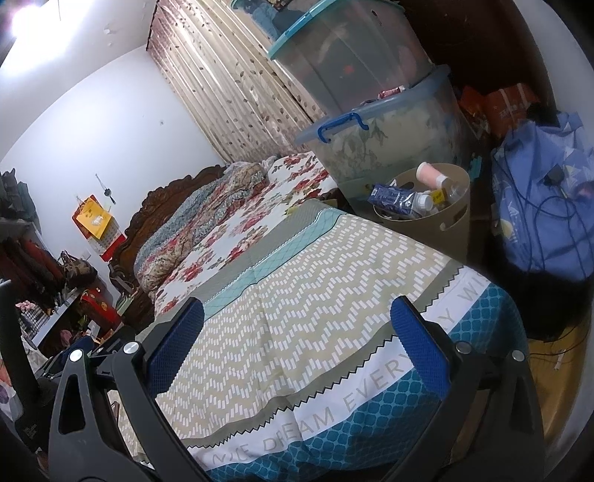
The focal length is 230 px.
The spot at (222,382) is at a depth of 0.28 m.
The camera depth at the bin at pixel (451,218) is 0.33 m.
The z-distance from the camera to the spot at (369,76) is 0.46 m.
The estimated depth of the spot at (362,101) from the camera is 0.53 m.
Measured from the camera, the spot at (252,431) is 0.19 m away.
